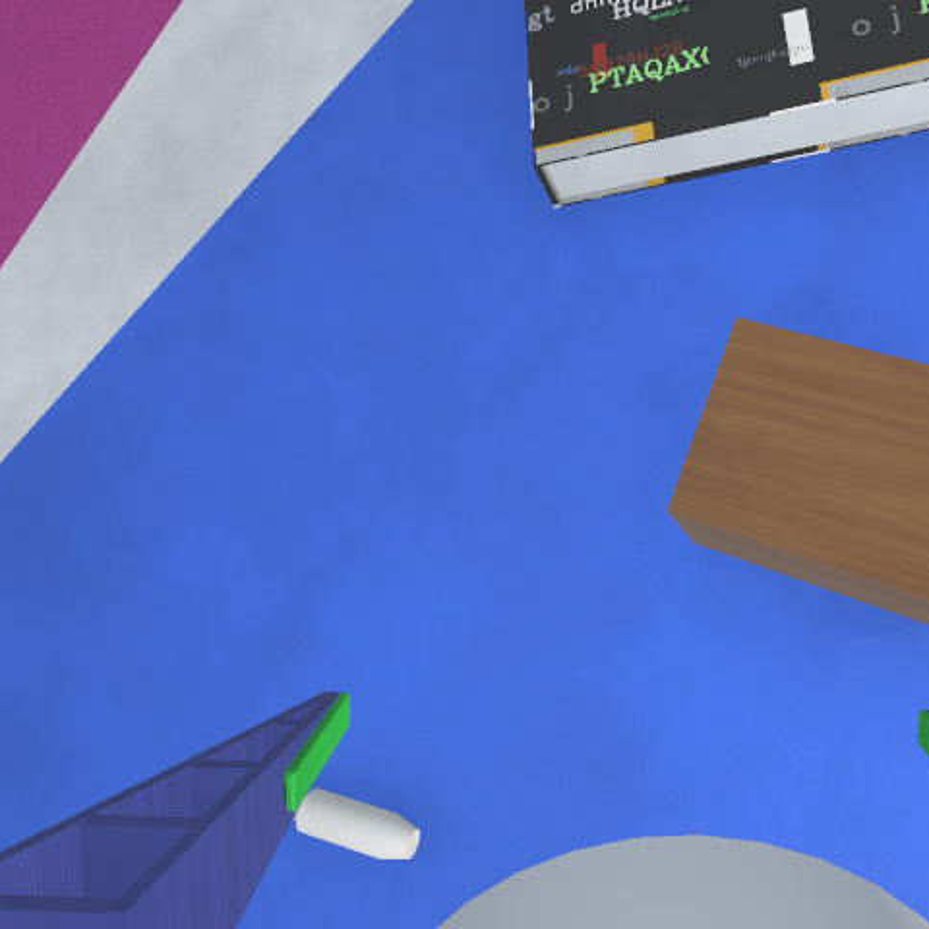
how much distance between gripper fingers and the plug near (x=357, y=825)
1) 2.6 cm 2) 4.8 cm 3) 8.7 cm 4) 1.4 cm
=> 3
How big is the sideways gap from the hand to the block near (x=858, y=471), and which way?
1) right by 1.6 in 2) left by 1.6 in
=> 1
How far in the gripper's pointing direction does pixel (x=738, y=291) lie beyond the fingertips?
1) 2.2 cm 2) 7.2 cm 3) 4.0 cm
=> 2
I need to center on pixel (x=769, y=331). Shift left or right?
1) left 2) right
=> 2
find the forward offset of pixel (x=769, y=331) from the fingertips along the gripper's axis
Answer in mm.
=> 14 mm
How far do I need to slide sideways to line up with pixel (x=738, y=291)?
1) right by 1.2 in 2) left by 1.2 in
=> 1
